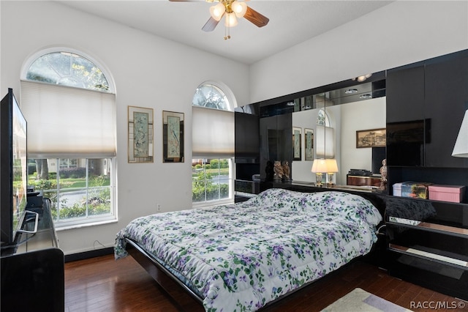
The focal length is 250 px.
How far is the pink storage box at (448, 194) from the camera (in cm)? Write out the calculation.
Endpoints: (428, 193), (464, 194)
Actual span ≈ 35.2 cm
Apparent span = sqrt((464 - 428)^2 + (194 - 193)^2) = 36 px
Depth = focal length * actual span / apparent span = 250 * 35.2 / 36 = 244.4 cm
